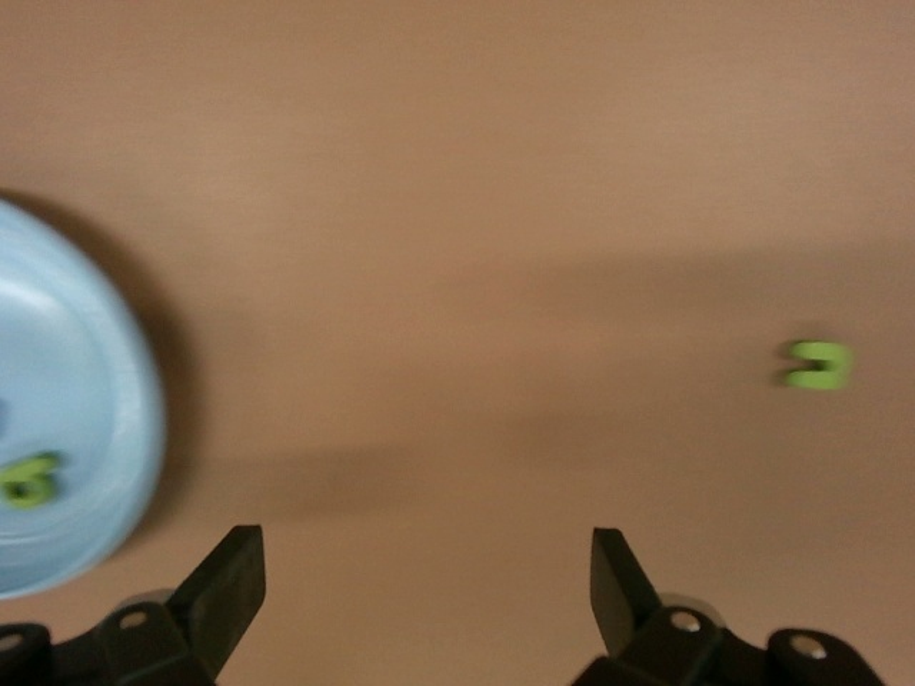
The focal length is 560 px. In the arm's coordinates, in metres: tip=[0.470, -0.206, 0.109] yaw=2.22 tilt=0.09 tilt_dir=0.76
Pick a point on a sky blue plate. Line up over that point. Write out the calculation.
Sky blue plate: pixel (59, 372)
Spot straight below the gripper: (439, 431)
Offset right in the image ≈ -0.184 m
Offset up in the image ≈ 0.035 m
Image right, in the arm's axes = (cos(yaw), sin(yaw)) = (cos(2.22), sin(2.22)) = (-0.605, 0.797)
Image up, in the arm's axes = (-sin(yaw), cos(yaw)) = (-0.797, -0.605)
Move = offset right × image right + offset up × image up = -0.184 × (-0.605, 0.797) + 0.035 × (-0.797, -0.605) = (0.083, -0.168) m
New position = tip + move = (0.470, -0.206) + (0.083, -0.168) = (0.553, -0.374) m
Length of the move = √(0.083² + (-0.168)²) = 0.187 m
Lined up before the move (within 0.02 m)? 0.187 ≥ 0.02, so no
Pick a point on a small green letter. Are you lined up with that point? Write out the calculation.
Small green letter: pixel (817, 368)
Spot straight below the gripper: (439, 431)
Offset right in the image ≈ 0.188 m
Offset up in the image ≈ 0.029 m
Image right, in the arm's axes = (cos(yaw), sin(yaw)) = (cos(2.22), sin(2.22)) = (-0.605, 0.797)
Image up, in the arm's axes = (-sin(yaw), cos(yaw)) = (-0.797, -0.605)
Move = offset right × image right + offset up × image up = 0.188 × (-0.605, 0.797) + 0.029 × (-0.797, -0.605) = (-0.137, 0.132) m
New position = tip + move = (0.470, -0.206) + (-0.137, 0.132) = (0.333, -0.074) m
Length of the move = √((-0.137)² + 0.132²) = 0.190 m
Lined up (within 0.02 m)? 0.190 ≥ 0.02, so no
